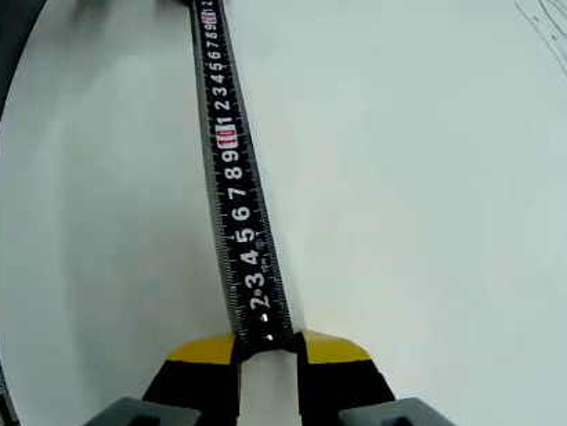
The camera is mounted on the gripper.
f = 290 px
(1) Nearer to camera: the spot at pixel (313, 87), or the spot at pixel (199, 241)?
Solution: spot at pixel (199, 241)
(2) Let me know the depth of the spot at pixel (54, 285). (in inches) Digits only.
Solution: 5.0
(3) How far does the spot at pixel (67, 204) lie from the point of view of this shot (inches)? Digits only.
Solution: 5.5
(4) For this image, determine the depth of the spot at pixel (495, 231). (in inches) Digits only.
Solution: 5.7
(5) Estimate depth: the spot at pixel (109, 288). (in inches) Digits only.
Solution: 5.1
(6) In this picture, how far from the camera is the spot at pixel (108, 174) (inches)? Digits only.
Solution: 5.7
